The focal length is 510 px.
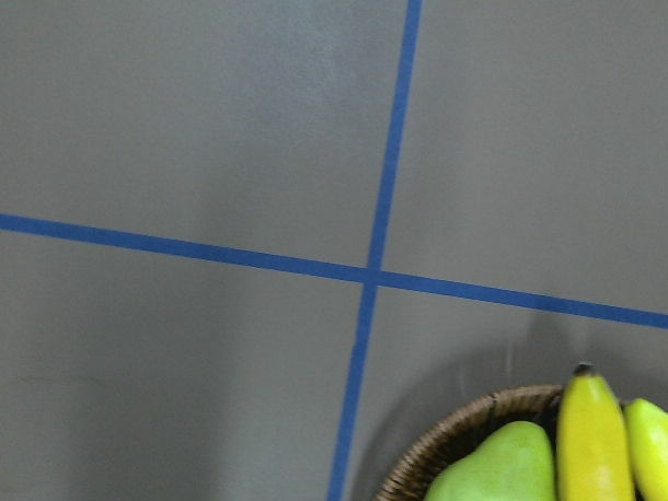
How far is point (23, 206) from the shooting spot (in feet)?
1.046

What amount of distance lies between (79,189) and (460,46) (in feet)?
0.907

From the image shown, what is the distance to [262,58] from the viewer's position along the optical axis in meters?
0.343

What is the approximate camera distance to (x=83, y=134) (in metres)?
0.327

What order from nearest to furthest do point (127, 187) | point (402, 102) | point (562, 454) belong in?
point (562, 454) < point (127, 187) < point (402, 102)

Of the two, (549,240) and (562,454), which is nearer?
(562,454)

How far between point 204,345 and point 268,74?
185 millimetres

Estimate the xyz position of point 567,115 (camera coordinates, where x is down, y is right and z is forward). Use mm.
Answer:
(-97, 168, 364)

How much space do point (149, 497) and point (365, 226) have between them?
0.720 feet

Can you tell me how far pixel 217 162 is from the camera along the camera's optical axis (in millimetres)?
335

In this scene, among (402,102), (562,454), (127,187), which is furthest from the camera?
(402,102)

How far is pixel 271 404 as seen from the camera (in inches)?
12.85

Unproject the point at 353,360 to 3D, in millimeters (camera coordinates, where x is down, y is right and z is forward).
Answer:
(73, 13, 334)

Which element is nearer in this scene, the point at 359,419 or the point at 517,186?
the point at 359,419

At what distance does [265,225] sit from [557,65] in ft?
0.789

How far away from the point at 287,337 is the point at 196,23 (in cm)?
21.9

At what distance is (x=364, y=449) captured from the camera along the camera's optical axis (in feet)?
1.084

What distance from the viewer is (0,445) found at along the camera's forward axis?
30.6 centimetres

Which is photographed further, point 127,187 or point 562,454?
point 127,187

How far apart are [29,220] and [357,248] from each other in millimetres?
211

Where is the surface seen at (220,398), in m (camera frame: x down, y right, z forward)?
(0.095, -0.073, 0.323)

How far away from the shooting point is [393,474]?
29.2 cm

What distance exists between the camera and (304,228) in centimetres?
33.8
